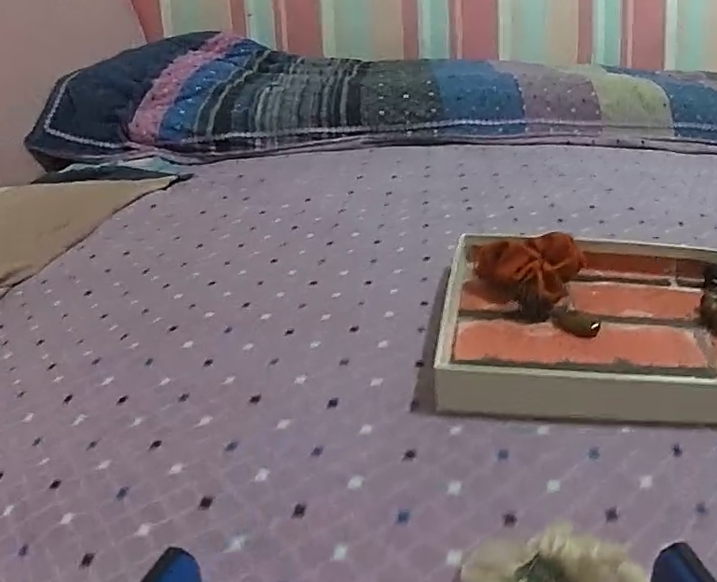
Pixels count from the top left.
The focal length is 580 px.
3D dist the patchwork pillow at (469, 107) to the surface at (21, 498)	1024 mm
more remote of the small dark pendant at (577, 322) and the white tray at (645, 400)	the small dark pendant
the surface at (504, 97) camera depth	1088 mm
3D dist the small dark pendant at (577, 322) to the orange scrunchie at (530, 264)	71 mm
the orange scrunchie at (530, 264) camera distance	469 mm
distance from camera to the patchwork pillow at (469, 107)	1091 mm
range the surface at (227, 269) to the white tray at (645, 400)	433 mm
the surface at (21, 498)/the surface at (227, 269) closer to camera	the surface at (21, 498)
